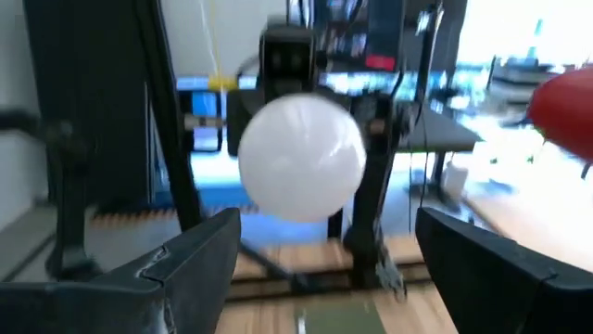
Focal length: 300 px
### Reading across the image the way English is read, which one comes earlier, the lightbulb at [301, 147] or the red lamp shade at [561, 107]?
the lightbulb

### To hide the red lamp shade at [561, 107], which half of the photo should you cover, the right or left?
right

